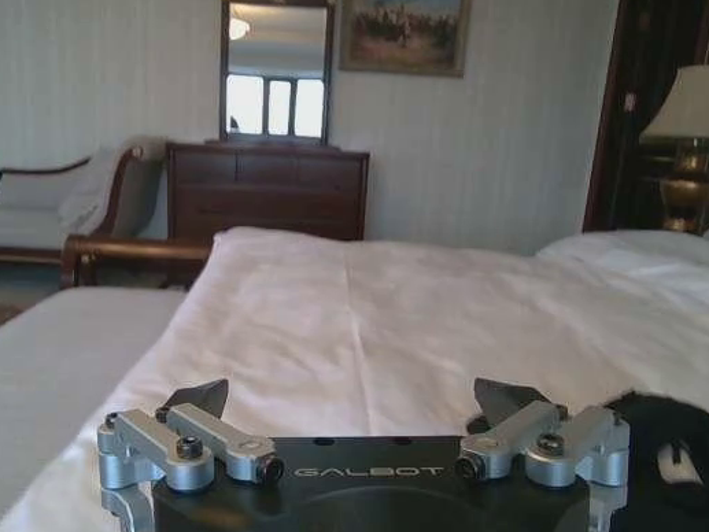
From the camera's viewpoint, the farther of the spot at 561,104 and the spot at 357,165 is the spot at 561,104.
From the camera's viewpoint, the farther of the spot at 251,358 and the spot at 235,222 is the spot at 235,222.
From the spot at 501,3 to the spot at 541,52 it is 1.3 feet.
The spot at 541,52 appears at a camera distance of 11.7 feet.
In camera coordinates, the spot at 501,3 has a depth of 11.4 feet.
